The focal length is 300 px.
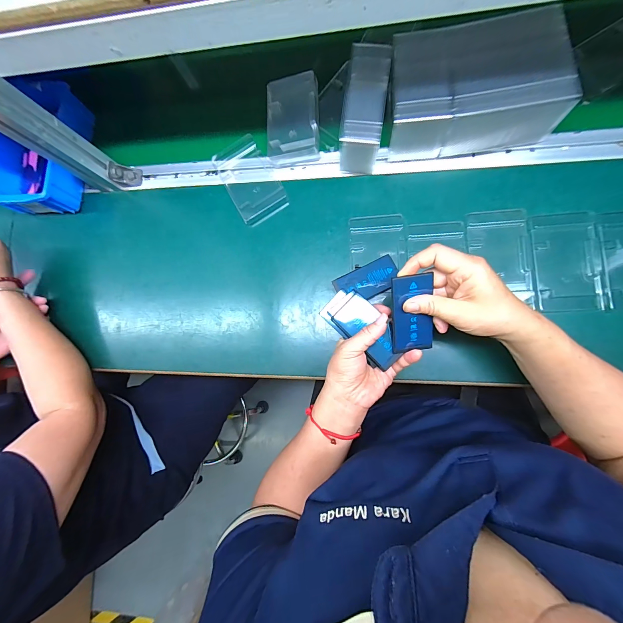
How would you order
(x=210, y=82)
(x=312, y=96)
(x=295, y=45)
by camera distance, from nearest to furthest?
(x=312, y=96)
(x=295, y=45)
(x=210, y=82)

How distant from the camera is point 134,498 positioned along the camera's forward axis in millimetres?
533

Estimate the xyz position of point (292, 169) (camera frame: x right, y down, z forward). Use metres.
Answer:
(-0.030, -0.221, 0.460)

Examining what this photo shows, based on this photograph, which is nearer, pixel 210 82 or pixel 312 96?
pixel 312 96

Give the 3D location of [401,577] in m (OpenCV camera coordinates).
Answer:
(0.052, 0.153, 0.171)

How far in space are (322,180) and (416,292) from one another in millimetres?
246

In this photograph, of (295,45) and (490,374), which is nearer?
(490,374)

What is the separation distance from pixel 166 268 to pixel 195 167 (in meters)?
0.178

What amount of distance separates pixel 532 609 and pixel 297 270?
385 mm

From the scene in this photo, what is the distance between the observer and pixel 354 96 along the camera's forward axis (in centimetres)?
36.8

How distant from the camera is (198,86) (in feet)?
2.339

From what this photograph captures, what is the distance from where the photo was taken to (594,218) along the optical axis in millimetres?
381

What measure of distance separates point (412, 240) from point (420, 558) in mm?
349

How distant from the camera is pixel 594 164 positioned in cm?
39.9

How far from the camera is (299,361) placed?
426 millimetres

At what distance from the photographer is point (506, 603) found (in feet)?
0.574

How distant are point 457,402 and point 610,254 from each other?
0.273 m

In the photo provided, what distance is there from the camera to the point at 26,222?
517mm

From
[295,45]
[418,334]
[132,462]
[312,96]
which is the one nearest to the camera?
[418,334]

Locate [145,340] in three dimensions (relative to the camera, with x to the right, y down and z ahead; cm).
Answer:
(-26.1, 4.6, 46.5)

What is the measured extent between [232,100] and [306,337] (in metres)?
0.708

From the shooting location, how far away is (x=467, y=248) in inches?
15.64

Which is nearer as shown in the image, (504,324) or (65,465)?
(504,324)
